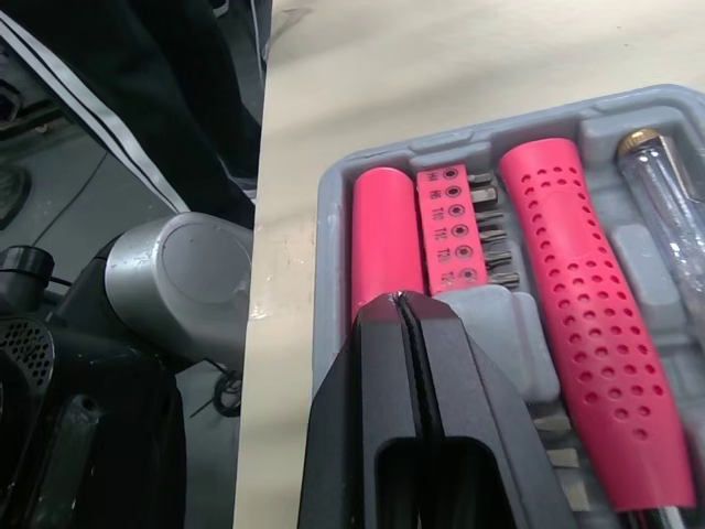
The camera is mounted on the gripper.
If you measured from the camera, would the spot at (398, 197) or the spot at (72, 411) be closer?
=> spot at (398, 197)
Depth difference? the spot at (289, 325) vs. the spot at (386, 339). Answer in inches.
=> 3.1
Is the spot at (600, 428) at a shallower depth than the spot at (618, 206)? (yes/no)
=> Yes.
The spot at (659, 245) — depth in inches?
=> 4.6
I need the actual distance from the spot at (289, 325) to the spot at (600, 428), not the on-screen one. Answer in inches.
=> 3.8
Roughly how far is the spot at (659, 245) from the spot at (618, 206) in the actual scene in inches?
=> 0.7
